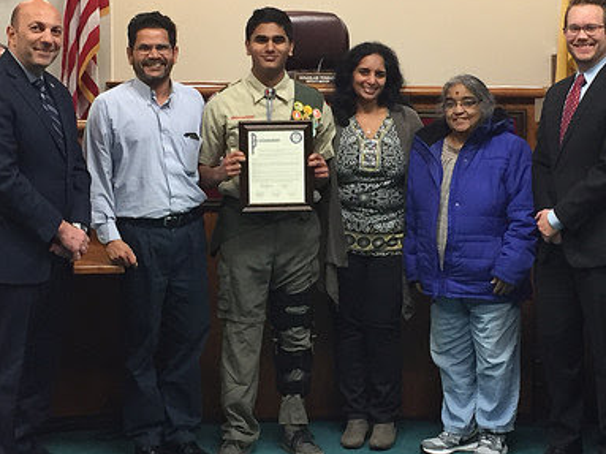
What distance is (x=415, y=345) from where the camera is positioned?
5.03 metres

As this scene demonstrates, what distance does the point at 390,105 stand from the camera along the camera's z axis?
4619 millimetres

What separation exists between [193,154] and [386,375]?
3.70 feet

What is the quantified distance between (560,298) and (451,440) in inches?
27.9

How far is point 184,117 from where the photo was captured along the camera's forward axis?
4.37m

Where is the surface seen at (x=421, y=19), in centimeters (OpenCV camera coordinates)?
(87, -152, 908)

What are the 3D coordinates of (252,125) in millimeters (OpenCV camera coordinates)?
(-174, -348, 4301)

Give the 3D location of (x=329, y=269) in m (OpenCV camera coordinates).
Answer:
(0.10, 0.16, 4.64)

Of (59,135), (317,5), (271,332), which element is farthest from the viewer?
(317,5)

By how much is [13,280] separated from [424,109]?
1854 millimetres

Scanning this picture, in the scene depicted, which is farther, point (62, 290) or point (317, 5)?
point (317, 5)

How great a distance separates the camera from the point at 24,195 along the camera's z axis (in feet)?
12.7

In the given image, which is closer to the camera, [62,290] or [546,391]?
[62,290]

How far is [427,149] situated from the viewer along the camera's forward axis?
454 cm

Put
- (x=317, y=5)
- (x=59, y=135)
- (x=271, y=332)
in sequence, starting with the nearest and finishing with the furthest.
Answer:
(x=59, y=135), (x=271, y=332), (x=317, y=5)

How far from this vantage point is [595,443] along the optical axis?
475cm

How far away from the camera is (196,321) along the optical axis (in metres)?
4.46

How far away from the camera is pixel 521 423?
198 inches

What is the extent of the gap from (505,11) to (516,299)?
500cm

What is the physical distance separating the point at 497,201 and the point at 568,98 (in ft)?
1.47

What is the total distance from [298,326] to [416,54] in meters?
4.90

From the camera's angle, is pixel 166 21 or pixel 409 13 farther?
pixel 409 13

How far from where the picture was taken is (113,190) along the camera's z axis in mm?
4323
